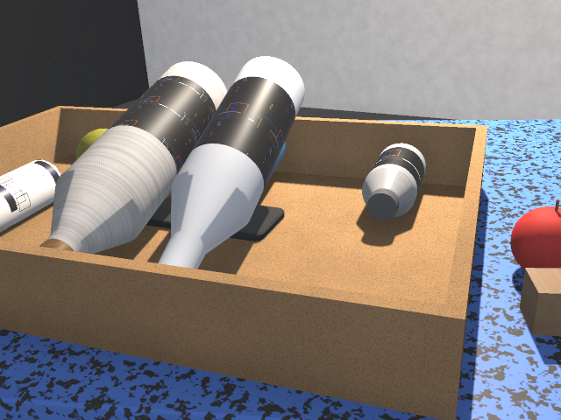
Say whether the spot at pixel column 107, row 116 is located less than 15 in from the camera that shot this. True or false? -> false
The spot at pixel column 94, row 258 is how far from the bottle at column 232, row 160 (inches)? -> about 5.9 in
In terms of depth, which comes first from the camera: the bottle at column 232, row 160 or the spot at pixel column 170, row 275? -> the spot at pixel column 170, row 275
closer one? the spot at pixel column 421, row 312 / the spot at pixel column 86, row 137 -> the spot at pixel column 421, row 312
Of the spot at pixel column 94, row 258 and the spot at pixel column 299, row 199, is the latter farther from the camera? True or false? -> true
